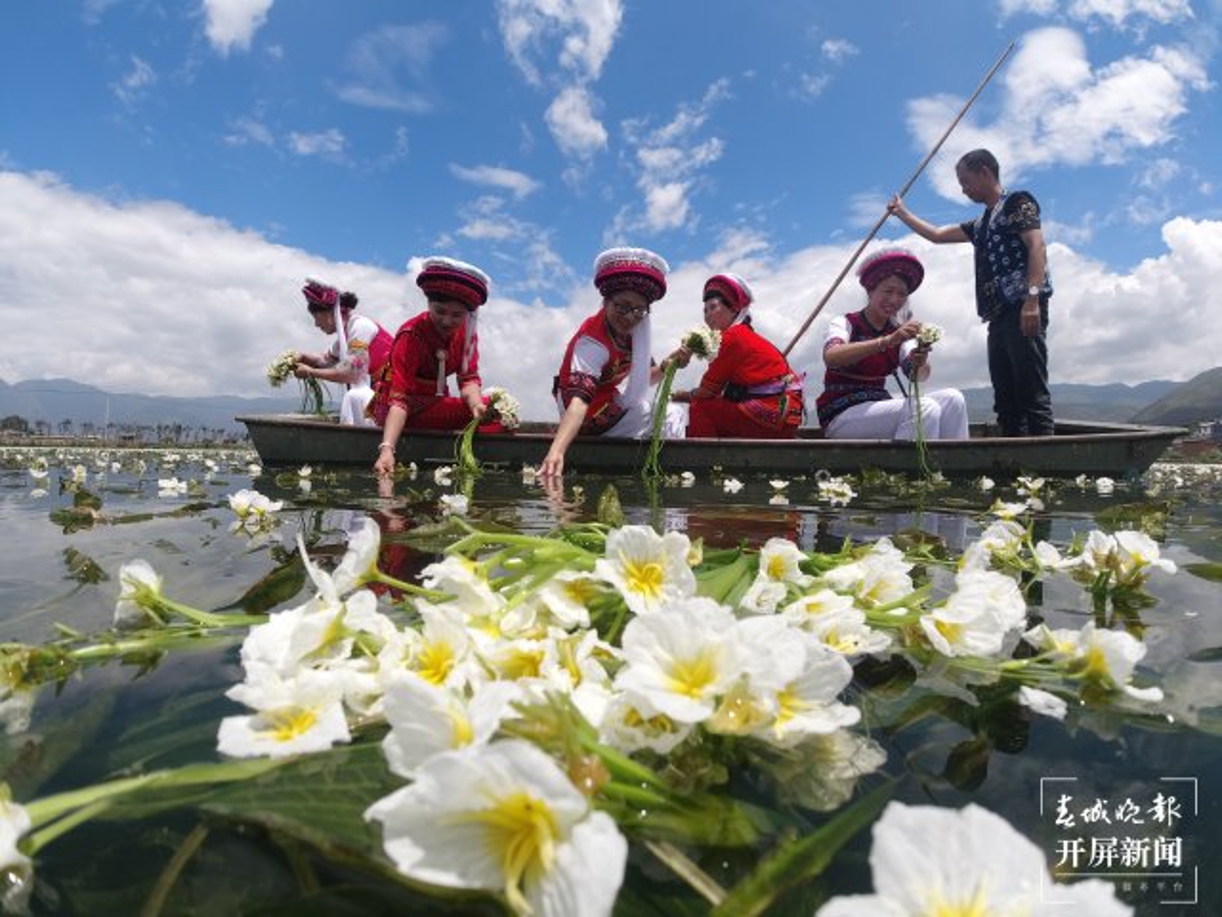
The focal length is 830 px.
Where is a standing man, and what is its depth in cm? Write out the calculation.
Position in the image: (1003, 287)
Endpoints: (976, 149), (1037, 432)
Size in pixels = √((1037 − 976)² + (432 − 149)²) = 289 px
Physical size ≈ 163.0 cm
Distance from the camera = focal length × physical size ÷ size in pixels = 830 × 163.0 ÷ 289 = 468.1 cm
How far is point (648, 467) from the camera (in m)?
4.231
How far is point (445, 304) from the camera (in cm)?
463.7
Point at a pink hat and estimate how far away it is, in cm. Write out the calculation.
Position in the image: (631, 272)
Endpoints: (594, 268), (665, 277)
Size in pixels = √((665 − 594)² + (277 − 268)²) = 72 px
Physical size ≈ 35.9 cm
Distance from the camera = focal length × physical size ÷ size in pixels = 830 × 35.9 ÷ 72 = 413.8 cm
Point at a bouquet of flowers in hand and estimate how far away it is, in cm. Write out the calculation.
Position in the image: (925, 348)
Endpoints: (921, 472), (927, 321)
Size in pixels = √((927 − 921)² + (472 − 321)²) = 151 px
Physical size ≈ 76.7 cm
Distance from the camera = focal length × physical size ÷ size in pixels = 830 × 76.7 ÷ 151 = 421.6 cm
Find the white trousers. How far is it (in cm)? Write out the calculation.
Position in the image: (904, 419)
Endpoints: (827, 426), (967, 411)
Size in pixels = √((967 − 827)² + (426 − 411)²) = 141 px
Physical size ≈ 78.8 cm
Distance from the camera = focal length × physical size ÷ size in pixels = 830 × 78.8 ÷ 141 = 463.9 cm
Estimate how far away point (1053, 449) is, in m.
4.297
